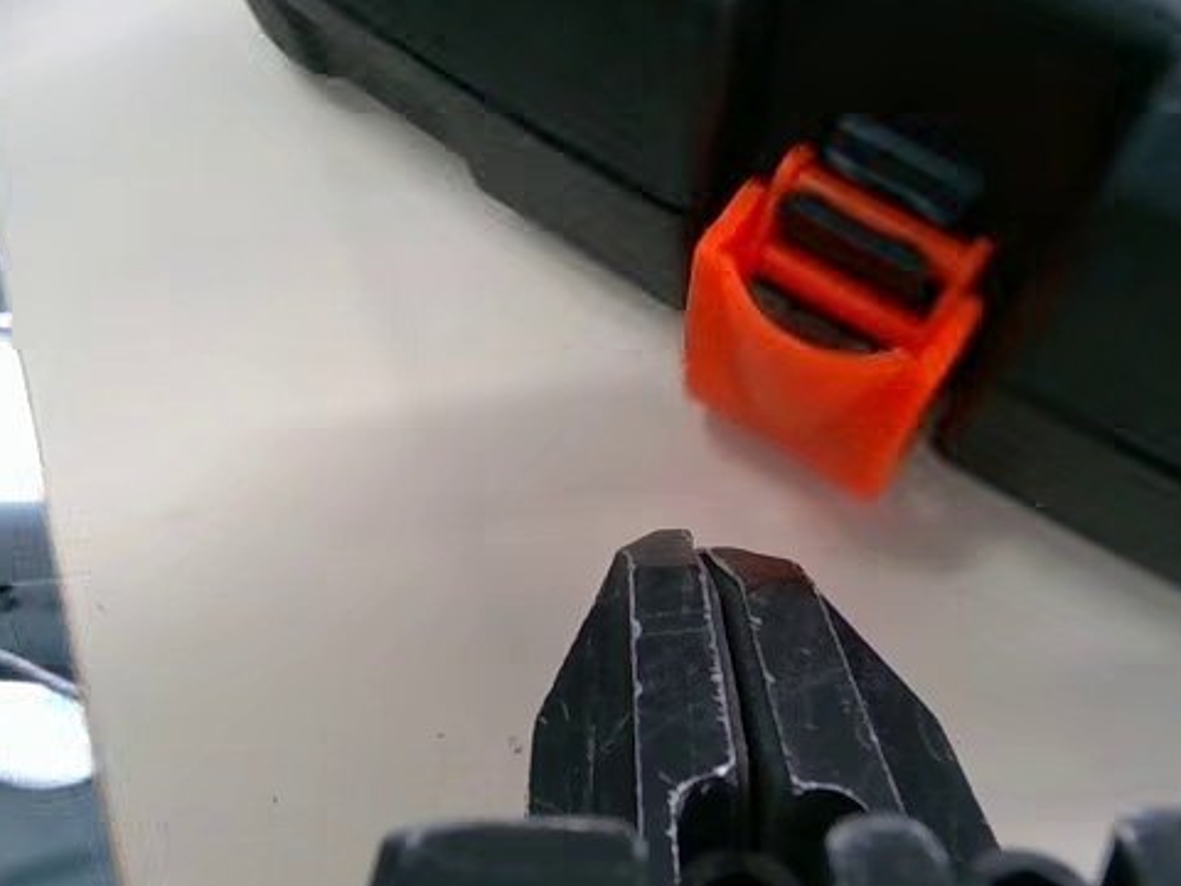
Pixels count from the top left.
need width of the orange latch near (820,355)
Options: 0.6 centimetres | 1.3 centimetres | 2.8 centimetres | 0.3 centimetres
2.8 centimetres

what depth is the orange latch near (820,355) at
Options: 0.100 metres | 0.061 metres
0.100 metres

